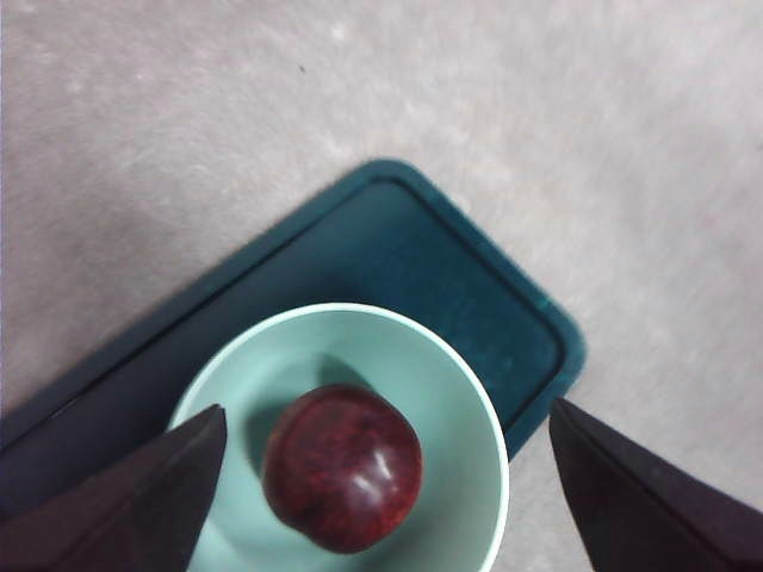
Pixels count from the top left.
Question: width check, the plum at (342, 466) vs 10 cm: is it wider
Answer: no

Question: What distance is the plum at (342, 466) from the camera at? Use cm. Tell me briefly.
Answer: 19.5 cm, roughly.

